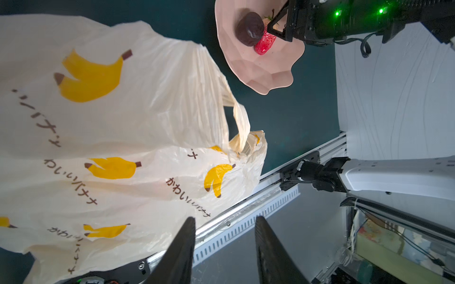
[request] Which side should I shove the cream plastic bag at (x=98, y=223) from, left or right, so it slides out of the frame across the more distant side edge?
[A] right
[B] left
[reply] B
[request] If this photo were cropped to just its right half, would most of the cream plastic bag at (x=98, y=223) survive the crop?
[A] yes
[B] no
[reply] B
